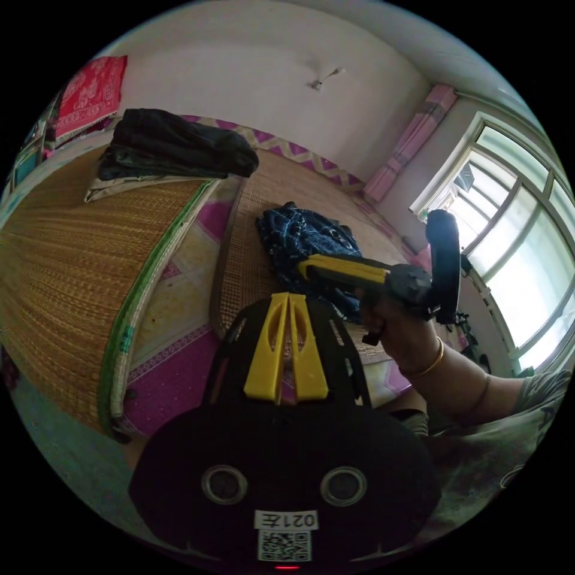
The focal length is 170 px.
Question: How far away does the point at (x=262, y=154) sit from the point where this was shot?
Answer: It's about 119.0 cm away.

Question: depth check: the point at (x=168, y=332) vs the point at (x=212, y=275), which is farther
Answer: The farther one is the point at (x=212, y=275).

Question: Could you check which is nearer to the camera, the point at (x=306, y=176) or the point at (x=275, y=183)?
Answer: Pretty sure it's the point at (x=275, y=183).

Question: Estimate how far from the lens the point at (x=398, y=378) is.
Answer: I'd estimate 32.3 cm.

